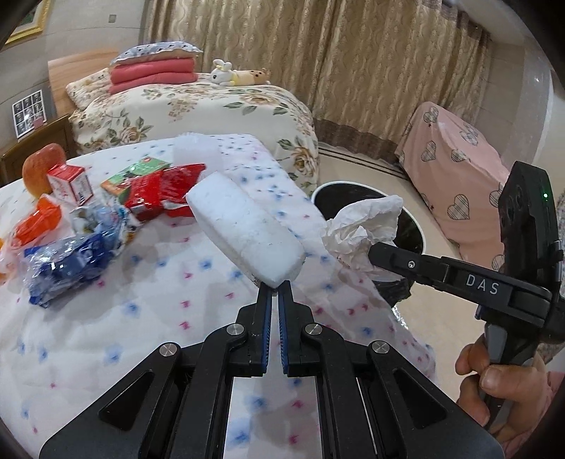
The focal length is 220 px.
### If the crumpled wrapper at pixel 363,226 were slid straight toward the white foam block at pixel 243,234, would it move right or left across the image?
left

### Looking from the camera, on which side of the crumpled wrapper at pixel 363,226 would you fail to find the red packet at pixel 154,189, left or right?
right

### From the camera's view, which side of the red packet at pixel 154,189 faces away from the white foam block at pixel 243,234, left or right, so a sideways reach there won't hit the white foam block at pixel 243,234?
left

